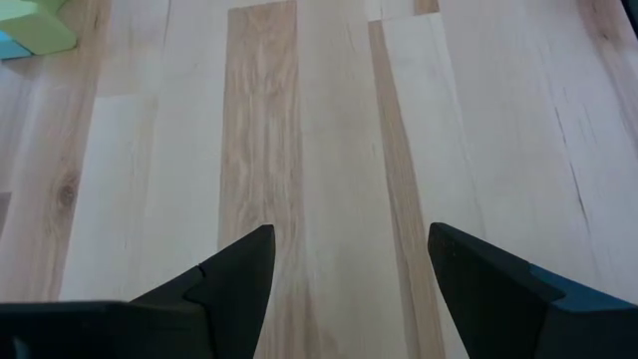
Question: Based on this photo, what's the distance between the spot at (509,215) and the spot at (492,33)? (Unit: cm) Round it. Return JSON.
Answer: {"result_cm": 11}

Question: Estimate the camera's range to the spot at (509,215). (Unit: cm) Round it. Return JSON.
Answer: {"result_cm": 15}

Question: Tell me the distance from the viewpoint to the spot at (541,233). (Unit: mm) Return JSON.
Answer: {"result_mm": 150}

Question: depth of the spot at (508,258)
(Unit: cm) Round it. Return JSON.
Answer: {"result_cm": 8}

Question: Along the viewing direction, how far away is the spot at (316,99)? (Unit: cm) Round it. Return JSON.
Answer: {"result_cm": 19}

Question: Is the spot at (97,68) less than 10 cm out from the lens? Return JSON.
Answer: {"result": false}

